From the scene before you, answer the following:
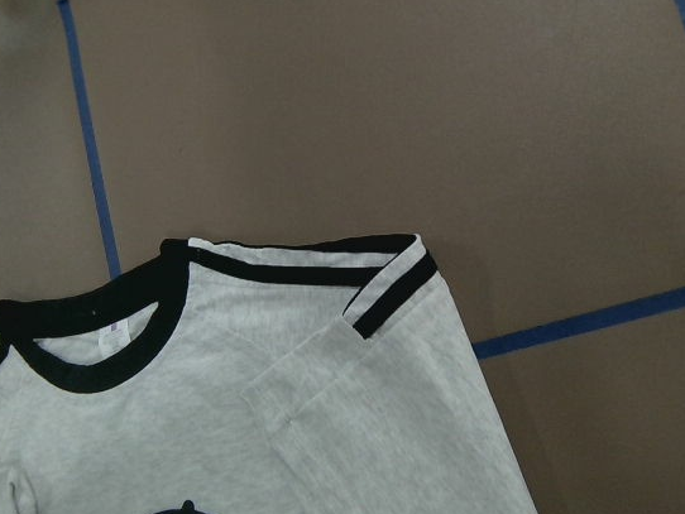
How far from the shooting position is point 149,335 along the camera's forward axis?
41.1 cm

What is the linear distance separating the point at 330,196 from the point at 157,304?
14.6 cm

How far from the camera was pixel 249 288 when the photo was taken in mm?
384

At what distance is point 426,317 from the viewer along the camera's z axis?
329 mm

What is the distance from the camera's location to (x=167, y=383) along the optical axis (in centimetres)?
40.2

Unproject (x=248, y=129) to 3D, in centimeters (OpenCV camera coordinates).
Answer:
(-6.3, -8.6, 39.8)

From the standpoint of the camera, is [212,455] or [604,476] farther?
[212,455]

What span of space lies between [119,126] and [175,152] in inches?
2.17

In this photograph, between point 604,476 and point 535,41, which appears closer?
point 604,476

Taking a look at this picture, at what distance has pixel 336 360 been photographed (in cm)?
35.7

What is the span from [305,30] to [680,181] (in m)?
0.248

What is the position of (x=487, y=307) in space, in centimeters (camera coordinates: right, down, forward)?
(8.3, 2.9, 33.3)

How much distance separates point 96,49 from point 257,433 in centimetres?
31.2

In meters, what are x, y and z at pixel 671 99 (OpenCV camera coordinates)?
(0.177, -0.085, 0.308)

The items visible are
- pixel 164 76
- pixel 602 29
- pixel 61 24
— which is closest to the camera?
pixel 602 29

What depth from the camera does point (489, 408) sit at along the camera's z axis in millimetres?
318

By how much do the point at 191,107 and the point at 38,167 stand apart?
0.142 m

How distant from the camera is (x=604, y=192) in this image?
315 millimetres

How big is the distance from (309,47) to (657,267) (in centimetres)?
25.2

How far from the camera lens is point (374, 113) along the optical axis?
36.7 centimetres

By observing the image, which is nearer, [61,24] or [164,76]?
[164,76]

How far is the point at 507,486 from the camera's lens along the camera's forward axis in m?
0.312

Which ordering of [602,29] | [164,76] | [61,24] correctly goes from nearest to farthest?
1. [602,29]
2. [164,76]
3. [61,24]
